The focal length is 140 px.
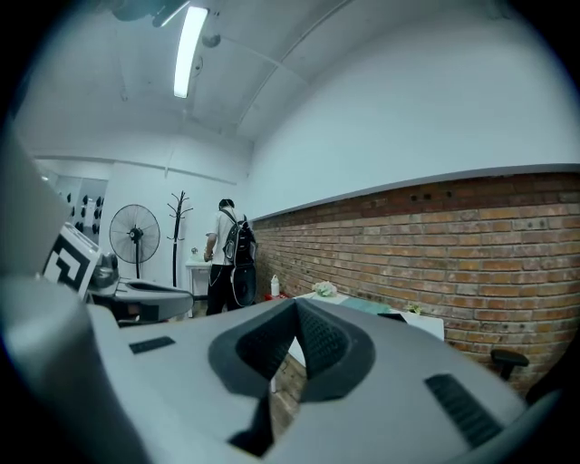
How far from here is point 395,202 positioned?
0.69 meters

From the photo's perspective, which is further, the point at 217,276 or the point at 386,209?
the point at 217,276

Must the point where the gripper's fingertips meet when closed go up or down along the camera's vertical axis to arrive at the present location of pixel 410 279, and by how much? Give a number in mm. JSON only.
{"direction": "down", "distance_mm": 205}

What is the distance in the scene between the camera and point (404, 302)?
576 mm

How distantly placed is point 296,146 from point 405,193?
44.35 inches

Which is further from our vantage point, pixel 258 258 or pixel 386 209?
pixel 258 258

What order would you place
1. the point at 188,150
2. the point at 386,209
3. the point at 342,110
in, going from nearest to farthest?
the point at 386,209 < the point at 342,110 < the point at 188,150

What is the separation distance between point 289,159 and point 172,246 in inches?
81.04

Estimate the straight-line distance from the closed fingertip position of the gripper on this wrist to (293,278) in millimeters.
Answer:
1320

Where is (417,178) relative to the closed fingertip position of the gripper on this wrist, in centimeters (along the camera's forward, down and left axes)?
(38.8, -30.2, -58.8)

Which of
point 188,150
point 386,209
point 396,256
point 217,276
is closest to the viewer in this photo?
point 396,256

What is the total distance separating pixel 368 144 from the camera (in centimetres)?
69.4

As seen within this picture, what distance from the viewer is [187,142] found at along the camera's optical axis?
1794mm

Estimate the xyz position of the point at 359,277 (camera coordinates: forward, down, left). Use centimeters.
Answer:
(82.1, 30.5, -42.1)

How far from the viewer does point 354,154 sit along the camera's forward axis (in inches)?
30.27

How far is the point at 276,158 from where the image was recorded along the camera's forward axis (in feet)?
5.35

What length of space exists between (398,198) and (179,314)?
3.215ft

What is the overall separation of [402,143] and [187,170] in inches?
108.70

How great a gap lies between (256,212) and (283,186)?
2.399 ft

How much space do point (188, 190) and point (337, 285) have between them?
2.48 meters

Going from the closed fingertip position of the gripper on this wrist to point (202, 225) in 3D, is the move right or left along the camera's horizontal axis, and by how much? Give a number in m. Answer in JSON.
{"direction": "left", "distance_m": 1.491}

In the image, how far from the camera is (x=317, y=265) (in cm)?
112.2

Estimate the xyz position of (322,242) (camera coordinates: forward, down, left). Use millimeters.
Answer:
(1114, 92, -225)

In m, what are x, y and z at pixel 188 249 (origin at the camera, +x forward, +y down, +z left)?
(1.790, 0.285, 1.658)

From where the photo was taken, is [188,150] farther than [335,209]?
Yes

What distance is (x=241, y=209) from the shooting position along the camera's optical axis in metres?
2.40

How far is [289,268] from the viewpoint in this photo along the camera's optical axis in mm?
1418
